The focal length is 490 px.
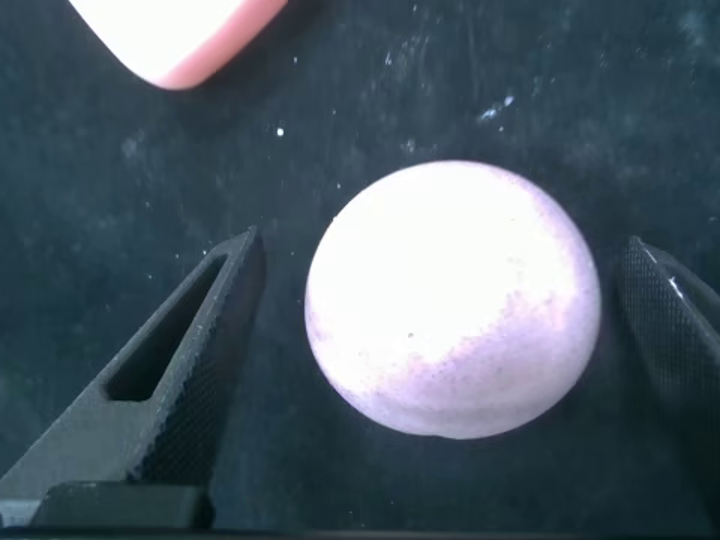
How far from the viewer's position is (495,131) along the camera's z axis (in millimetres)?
131

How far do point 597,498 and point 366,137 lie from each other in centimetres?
12.6

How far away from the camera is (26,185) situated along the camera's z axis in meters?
0.16

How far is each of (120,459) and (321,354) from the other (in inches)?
1.81

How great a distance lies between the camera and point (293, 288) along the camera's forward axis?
14.8 centimetres

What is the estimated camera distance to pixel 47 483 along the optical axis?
6.9 centimetres

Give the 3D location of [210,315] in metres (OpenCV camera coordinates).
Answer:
(-0.030, 0.009, 0.101)

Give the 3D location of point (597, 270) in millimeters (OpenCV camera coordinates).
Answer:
(67, 0, 131)

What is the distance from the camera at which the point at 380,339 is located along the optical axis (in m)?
0.10

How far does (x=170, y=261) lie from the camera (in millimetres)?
154

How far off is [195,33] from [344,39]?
0.127ft

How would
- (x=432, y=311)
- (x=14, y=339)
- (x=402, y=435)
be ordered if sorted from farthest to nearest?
(x=14, y=339)
(x=402, y=435)
(x=432, y=311)

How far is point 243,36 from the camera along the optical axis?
4.99 inches

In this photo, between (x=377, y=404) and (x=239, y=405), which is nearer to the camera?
(x=377, y=404)

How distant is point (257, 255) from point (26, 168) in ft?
0.29

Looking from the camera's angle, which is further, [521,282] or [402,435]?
[402,435]

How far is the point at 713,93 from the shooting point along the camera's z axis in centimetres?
11.9

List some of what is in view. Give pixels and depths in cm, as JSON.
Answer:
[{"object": "pale pink ball", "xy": [452, 297], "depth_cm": 9.1}]
